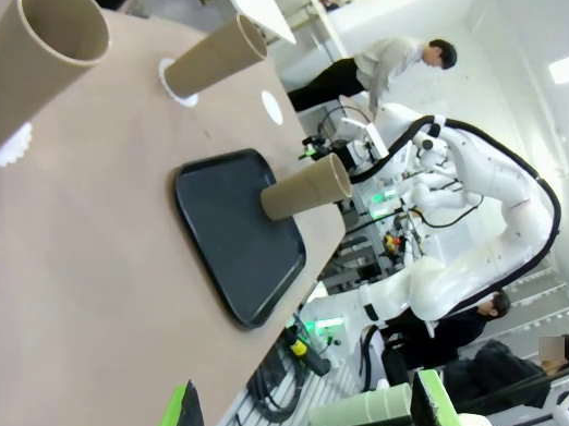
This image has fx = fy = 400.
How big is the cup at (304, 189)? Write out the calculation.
True size ≈ 17.0 cm
Edge pixels: (262, 206), (346, 173)
Apparent size = √((346 − 262)² + (206 − 173)²) = 90 px
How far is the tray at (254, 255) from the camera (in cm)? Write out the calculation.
True size ≈ 26.0 cm
Edge pixels: (210, 159), (276, 303)
Apparent size = √((276 − 210)² + (303 − 159)²) = 158 px
Depth = focal length × true size ÷ apparent size = 400 × 26.0 ÷ 158 = 65.8 cm
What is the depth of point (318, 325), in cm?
110.1
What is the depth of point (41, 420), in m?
0.265
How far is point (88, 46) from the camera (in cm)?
25.1
